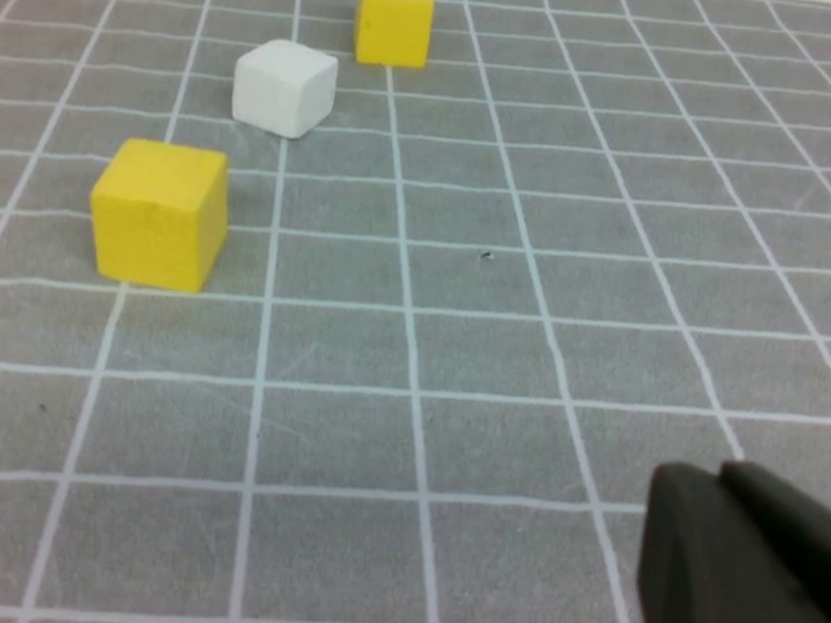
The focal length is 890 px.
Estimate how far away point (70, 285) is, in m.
0.299
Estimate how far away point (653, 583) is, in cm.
11.4
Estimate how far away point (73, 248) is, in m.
0.314
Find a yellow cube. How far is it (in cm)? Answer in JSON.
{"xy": [160, 195], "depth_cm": 28.3}
